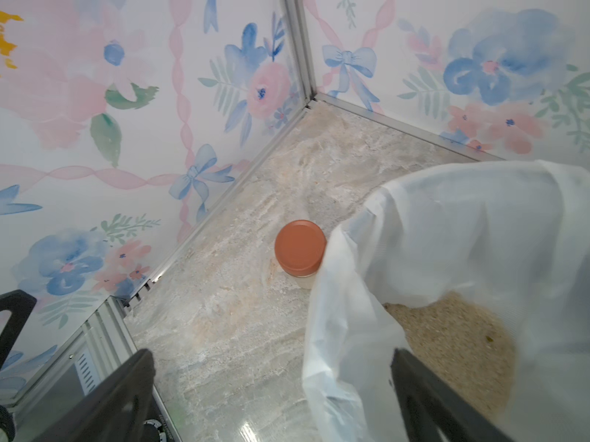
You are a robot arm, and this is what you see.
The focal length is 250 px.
Question: The spot at 115,217 — depth? A rough figure will do.
Answer: 19 inches

Question: From the viewpoint of this shot, is the spot at 183,168 under 40 inches away? Yes or no?
Answer: yes

Question: Is the spot at 69,156 set back farther from the camera than the spot at 395,161? Yes or no?
Answer: no

Question: the depth at the spot at 339,128? A rough figure will do.
Answer: 25 inches

Question: The spot at 129,47 and the spot at 395,161: distance? A rough figure will do.
Answer: 21 inches

Question: If you measured straight from the spot at 243,41 to the spot at 69,156 with a ruler, what would you get? A rough figure will do.
Answer: 15 inches

Question: How far is the spot at 115,217 located from the spot at 339,128? A rough figure will do.
Answer: 21 inches

